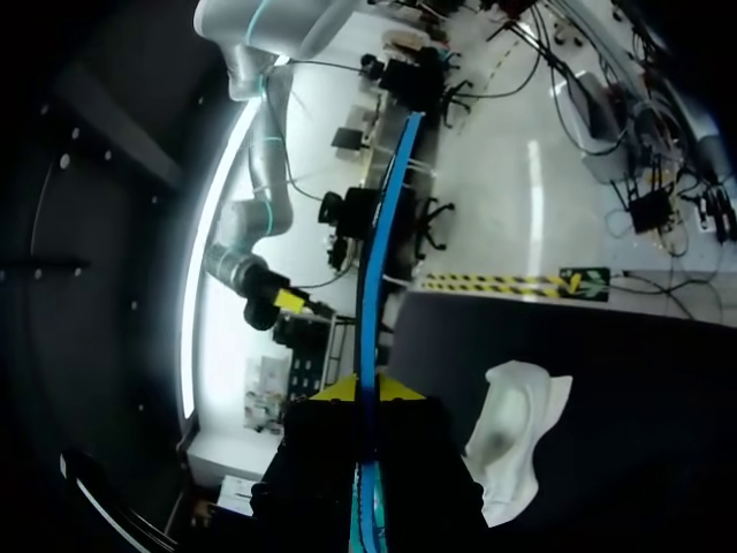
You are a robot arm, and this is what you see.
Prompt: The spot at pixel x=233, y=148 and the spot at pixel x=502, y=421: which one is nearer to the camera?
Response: the spot at pixel x=502, y=421

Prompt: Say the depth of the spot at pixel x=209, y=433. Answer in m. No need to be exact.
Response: about 2.7 meters

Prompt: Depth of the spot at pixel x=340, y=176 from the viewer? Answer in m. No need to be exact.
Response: about 3.0 meters

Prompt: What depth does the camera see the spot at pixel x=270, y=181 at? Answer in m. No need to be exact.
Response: about 0.5 meters

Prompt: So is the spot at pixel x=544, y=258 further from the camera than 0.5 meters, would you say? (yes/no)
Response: yes

